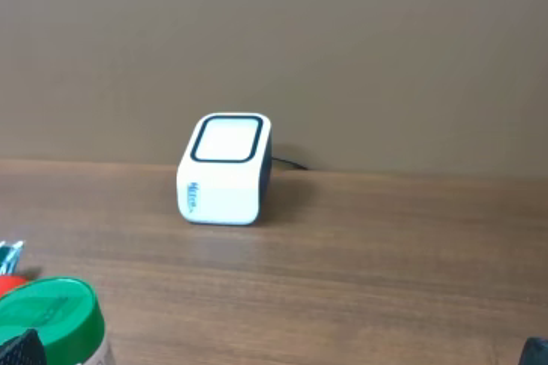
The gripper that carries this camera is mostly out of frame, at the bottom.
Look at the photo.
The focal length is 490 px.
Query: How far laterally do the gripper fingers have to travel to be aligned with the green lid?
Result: The left-right offset of the green lid with respect to the end effector is 132 millimeters to the left.
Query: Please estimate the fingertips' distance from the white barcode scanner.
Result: The white barcode scanner is located 432 millimeters from the end effector's fingertips.
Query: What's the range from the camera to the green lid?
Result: The camera is separated from the green lid by 279 millimeters.
